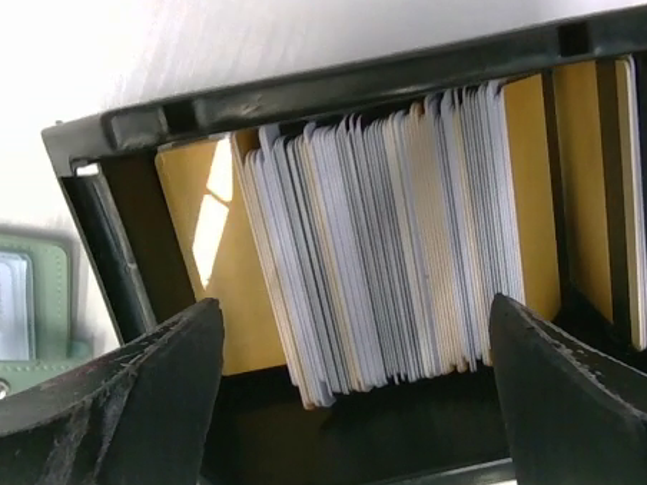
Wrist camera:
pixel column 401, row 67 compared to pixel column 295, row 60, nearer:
Pixel column 401, row 67.
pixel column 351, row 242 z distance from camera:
17 centimeters.
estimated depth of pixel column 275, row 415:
19 centimeters.
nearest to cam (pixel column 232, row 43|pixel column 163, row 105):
Pixel column 163, row 105.
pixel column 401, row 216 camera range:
17 centimeters.
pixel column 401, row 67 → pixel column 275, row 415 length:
12 centimeters.
